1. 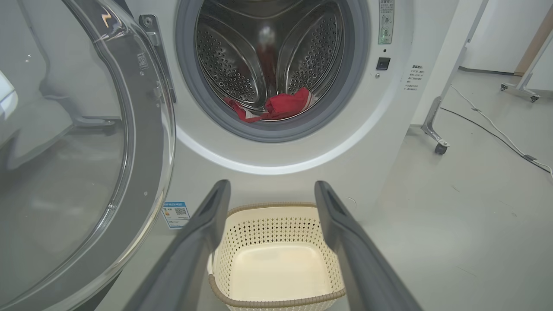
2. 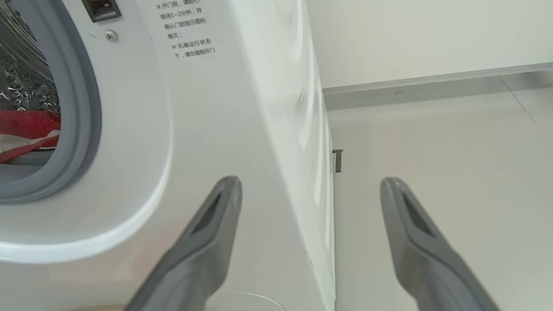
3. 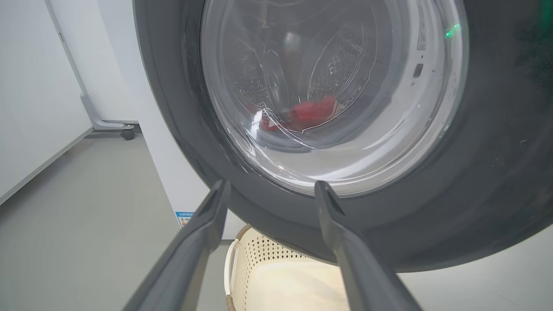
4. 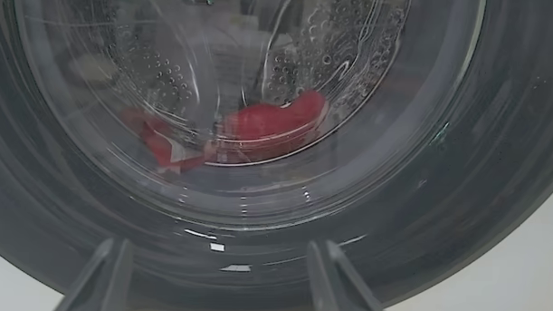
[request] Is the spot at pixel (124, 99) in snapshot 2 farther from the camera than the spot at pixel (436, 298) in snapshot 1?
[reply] nope
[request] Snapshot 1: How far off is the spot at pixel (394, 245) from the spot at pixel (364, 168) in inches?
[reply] 12.5 inches
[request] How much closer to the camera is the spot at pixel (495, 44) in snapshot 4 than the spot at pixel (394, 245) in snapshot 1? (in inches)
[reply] 13.2 inches
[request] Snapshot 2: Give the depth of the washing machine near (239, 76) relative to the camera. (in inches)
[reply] 9.9 inches
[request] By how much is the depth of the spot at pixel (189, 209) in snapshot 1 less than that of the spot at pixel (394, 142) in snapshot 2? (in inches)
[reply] 9.5 inches
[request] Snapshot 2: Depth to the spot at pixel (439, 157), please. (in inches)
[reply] 27.7 inches
